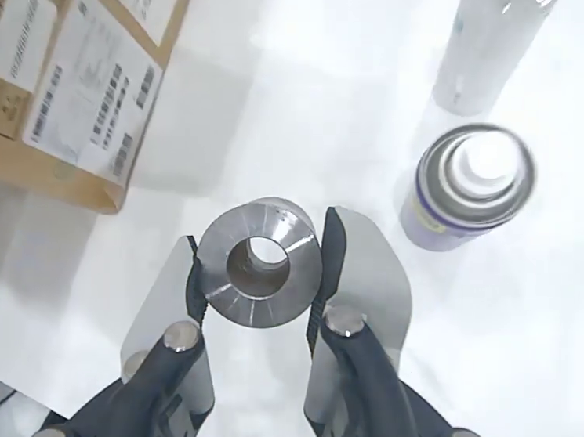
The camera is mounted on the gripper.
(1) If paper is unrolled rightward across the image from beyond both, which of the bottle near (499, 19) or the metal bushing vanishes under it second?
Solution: the bottle
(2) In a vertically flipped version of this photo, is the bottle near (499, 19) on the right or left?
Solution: right
